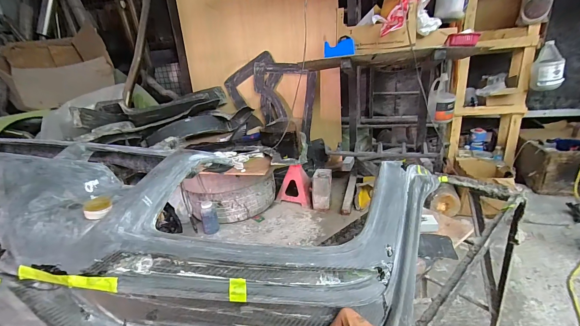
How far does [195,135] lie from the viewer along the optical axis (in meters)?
2.13

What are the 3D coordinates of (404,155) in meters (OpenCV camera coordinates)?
(0.752, -0.051, 1.797)

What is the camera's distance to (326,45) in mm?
1493

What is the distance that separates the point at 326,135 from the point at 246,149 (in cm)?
83.3

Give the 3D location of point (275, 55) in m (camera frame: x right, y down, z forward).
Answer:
(-0.109, -0.830, 2.101)

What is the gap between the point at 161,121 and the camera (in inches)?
78.74

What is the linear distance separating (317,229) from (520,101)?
1.71m

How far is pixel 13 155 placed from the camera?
433mm

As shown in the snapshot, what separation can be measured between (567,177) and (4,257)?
8.241ft

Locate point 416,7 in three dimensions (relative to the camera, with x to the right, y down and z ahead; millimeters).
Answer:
(661, -813, 1427)

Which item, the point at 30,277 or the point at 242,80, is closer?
the point at 30,277

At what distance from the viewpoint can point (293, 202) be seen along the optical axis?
1.93 m

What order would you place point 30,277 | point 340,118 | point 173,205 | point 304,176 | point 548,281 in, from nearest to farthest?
point 30,277 → point 548,281 → point 173,205 → point 304,176 → point 340,118

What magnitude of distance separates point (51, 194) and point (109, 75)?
2279 millimetres

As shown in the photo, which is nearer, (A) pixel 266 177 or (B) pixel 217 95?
(A) pixel 266 177

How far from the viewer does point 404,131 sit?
8.668 feet

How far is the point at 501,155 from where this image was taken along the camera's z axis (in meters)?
2.05

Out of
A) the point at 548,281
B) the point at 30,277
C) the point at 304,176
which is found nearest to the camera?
the point at 30,277

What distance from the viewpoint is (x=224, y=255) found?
0.32 metres

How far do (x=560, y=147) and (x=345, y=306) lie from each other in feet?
7.90

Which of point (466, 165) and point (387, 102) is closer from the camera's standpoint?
point (466, 165)

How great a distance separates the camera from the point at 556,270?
3.875 ft

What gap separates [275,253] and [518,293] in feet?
4.19
